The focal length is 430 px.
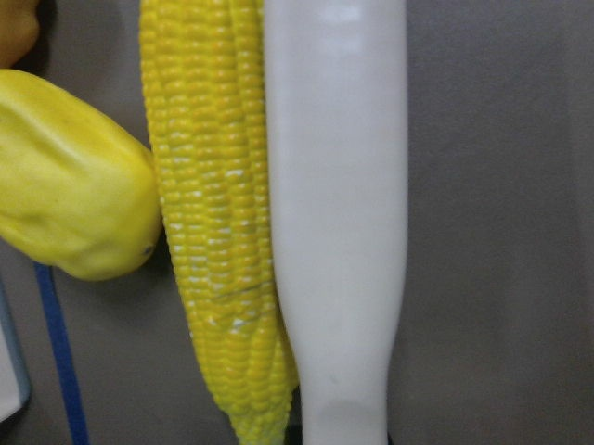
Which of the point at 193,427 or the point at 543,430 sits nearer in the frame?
the point at 543,430

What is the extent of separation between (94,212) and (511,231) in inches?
6.26

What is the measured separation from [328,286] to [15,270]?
18.0 cm

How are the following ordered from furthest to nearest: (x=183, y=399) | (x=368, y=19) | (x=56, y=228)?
1. (x=183, y=399)
2. (x=56, y=228)
3. (x=368, y=19)

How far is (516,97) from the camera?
0.166 meters

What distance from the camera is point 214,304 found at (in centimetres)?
13.0

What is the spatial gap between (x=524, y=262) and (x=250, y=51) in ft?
0.443

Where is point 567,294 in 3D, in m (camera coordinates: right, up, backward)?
(0.109, -0.030, -0.174)

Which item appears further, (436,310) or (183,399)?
(183,399)

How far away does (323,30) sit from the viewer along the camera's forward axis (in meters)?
0.092

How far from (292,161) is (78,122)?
0.318ft

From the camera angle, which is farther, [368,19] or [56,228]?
[56,228]

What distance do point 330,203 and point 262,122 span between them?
3.9cm

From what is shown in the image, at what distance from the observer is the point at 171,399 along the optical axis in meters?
0.206

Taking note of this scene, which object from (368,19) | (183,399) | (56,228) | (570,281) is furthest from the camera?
(183,399)

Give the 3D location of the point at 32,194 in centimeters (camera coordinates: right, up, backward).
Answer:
(-9.3, 0.9, -15.0)

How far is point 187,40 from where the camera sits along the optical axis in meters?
0.118

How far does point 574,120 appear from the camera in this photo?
6.45 inches

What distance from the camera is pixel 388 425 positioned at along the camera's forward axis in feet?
0.627

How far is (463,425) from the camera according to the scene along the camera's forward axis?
187 millimetres

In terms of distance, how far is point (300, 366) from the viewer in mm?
108

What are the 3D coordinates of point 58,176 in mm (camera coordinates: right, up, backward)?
(-83, 15, -148)

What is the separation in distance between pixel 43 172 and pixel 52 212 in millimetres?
14
